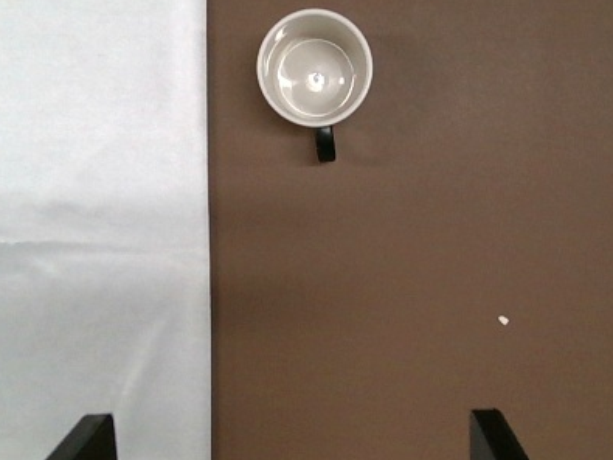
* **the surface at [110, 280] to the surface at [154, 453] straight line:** 18.3 centimeters
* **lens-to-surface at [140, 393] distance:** 62.1 centimeters
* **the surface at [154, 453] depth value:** 62.9 centimeters
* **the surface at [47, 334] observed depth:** 61.6 centimeters
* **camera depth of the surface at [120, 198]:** 59.4 centimeters
